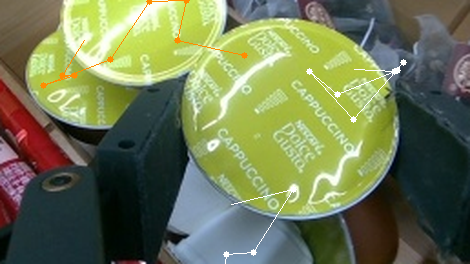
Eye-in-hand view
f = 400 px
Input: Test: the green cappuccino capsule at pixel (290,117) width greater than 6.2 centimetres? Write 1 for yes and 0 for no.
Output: 0
